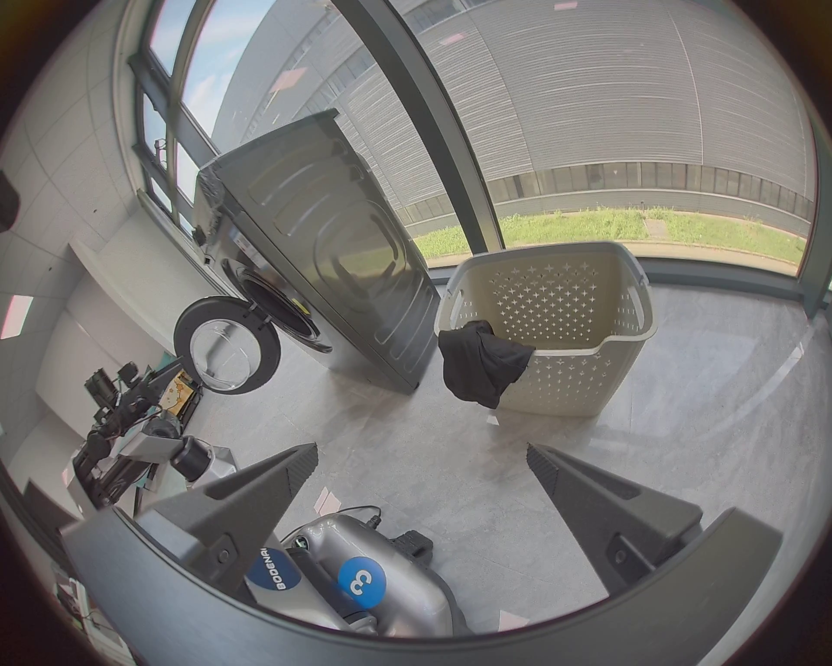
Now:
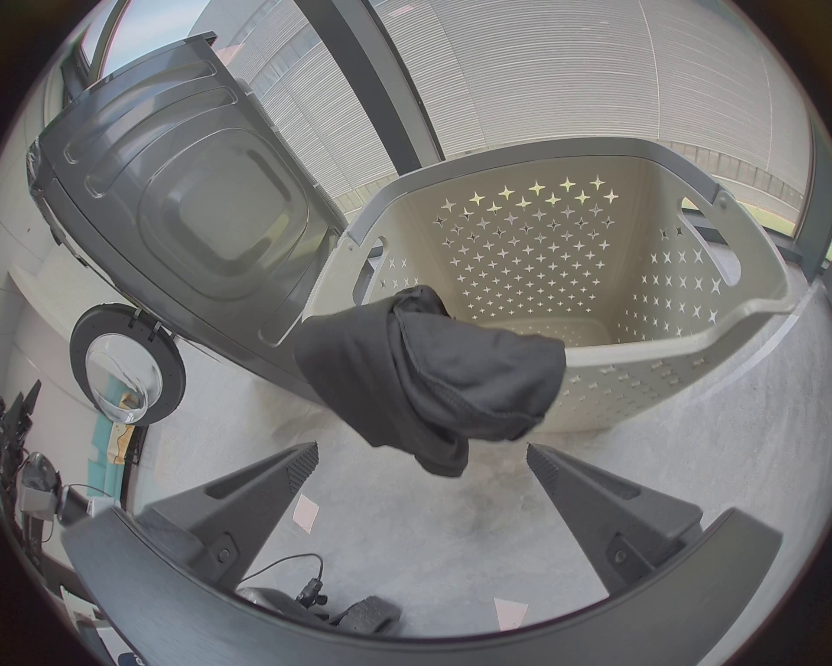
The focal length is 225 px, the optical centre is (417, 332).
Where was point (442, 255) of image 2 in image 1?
[492, 299]
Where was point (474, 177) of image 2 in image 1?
[513, 260]
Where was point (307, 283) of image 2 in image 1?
[403, 306]
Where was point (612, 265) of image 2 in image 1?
[598, 311]
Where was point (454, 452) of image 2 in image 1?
[494, 391]
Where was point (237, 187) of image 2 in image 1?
[368, 242]
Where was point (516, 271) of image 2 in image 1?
[537, 311]
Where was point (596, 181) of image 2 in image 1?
[584, 265]
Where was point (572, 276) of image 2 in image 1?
[573, 316]
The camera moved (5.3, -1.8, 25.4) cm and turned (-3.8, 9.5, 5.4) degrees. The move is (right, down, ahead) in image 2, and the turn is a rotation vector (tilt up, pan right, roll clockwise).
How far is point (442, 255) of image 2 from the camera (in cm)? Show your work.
In image 1: (492, 299)
Lens distortion: small
Without the rotation = (492, 299) rotated by (3.8, -9.5, -5.4) degrees = (449, 280)
Shift in y = 280 - 255 = 25 px
Pixels from centre = 280 - 332 = -52 px
Depth = (focal length * move down - pixels from centre * move ahead) / shift = (225 * (-1.8) - (-52) * 25.4) / 25 = (-405 - (-1320.8)) / 25 = 915.8 / 25 = 36.6 cm
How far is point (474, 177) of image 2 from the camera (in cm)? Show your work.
In image 1: (513, 260)
Lens distortion: too large to triangulate
Estimated depth: about 24.9 cm
